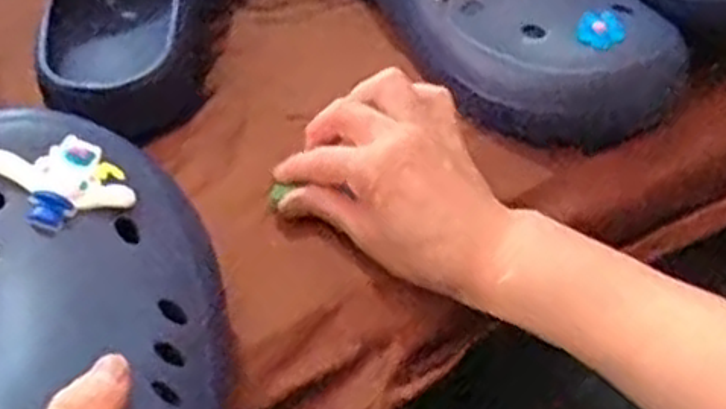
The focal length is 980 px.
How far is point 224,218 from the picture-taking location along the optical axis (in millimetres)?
542

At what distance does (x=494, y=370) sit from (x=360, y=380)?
0.160 metres

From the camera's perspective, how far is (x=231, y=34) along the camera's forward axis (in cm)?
63.9

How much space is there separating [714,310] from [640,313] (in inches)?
1.27

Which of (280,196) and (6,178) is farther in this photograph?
(280,196)

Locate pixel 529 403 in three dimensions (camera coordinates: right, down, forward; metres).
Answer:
(0.104, 0.124, 0.604)

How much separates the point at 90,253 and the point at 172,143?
0.185 metres

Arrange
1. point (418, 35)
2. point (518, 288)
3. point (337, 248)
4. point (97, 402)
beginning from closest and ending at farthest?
point (97, 402) → point (518, 288) → point (337, 248) → point (418, 35)

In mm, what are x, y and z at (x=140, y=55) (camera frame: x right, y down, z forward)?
(-126, -85, 570)

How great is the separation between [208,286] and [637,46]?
26.7cm

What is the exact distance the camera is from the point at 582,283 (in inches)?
17.28

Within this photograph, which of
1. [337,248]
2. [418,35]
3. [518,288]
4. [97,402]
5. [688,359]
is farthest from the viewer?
[418,35]

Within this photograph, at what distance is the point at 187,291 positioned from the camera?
0.424 meters

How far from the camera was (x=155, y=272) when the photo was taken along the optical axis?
0.421 meters

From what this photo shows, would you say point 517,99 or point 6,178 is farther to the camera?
point 517,99

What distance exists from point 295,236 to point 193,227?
77mm

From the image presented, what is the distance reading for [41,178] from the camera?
0.420m

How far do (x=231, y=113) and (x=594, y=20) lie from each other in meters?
0.215

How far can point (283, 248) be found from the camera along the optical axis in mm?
520

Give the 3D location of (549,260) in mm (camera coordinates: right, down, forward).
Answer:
(86, 26, 446)

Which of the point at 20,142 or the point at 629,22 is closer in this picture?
the point at 20,142

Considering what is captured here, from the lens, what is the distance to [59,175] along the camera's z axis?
1.385ft

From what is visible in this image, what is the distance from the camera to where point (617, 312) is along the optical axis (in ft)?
1.404
